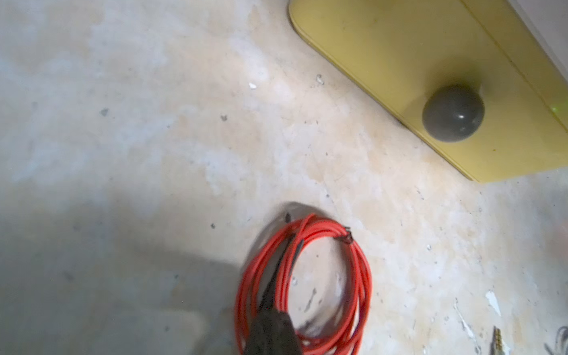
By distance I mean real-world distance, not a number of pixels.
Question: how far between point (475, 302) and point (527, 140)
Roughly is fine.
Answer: around 4 inches

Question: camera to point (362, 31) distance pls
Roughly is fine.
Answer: around 6 inches

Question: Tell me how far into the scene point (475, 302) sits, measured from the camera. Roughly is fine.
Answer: around 7 inches

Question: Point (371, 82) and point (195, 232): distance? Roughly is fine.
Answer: around 5 inches

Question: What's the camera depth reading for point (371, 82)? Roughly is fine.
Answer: around 6 inches

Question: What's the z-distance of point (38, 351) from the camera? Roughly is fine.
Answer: around 3 inches

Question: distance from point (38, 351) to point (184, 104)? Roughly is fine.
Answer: around 3 inches

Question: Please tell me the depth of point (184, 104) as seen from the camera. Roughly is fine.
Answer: around 4 inches

